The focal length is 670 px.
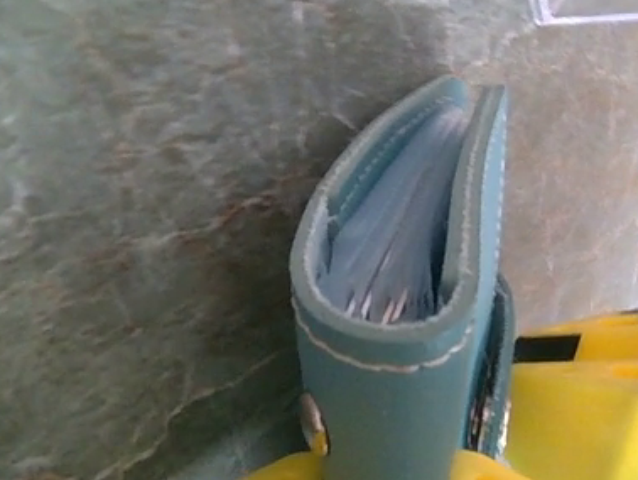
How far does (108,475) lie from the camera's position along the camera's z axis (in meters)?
0.090

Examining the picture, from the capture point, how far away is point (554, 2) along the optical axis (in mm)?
145

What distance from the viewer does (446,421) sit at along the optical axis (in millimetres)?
64

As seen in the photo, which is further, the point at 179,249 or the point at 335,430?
the point at 179,249

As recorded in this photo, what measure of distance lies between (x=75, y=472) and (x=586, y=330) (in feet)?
0.403

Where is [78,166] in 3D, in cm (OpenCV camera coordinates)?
(-2.6, -0.8, 7.6)

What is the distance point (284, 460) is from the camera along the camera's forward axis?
8.9 cm

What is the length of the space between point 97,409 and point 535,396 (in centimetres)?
7.9

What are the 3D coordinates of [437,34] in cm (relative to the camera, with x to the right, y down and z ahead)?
(2.1, -3.7, 11.7)

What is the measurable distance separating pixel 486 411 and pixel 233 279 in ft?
0.158

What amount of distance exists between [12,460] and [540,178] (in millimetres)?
132

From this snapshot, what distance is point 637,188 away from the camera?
0.740 feet

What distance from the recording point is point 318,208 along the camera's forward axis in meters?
0.085

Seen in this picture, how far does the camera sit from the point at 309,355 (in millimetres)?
65

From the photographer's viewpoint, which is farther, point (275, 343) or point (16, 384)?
point (275, 343)

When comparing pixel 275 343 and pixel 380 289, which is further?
pixel 275 343

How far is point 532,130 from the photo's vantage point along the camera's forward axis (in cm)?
15.4

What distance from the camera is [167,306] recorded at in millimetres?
90

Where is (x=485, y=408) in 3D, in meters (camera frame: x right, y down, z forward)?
(0.028, 0.028, 0.109)

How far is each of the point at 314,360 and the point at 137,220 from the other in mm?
32

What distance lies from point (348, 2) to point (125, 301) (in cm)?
5.4
